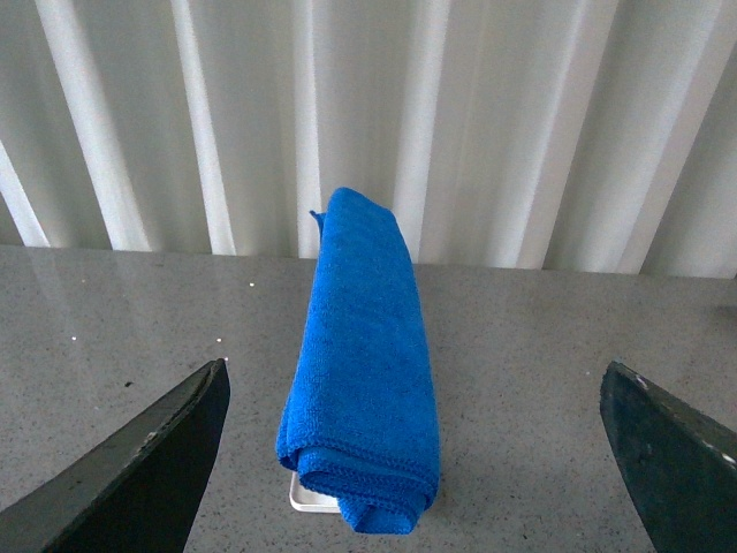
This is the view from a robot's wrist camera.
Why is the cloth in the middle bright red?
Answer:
It's actually blue.
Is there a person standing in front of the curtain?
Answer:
No, nobody is there.
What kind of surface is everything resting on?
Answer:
It's a flat, grey, speckled surface with a pale curtain behind it.
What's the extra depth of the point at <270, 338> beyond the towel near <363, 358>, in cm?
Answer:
roughly 23.7 centimeters
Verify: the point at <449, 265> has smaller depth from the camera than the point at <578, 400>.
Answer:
no
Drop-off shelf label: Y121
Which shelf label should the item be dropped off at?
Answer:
It should go to the shelf labelled Y121.
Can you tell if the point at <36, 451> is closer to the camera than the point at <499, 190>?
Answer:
yes
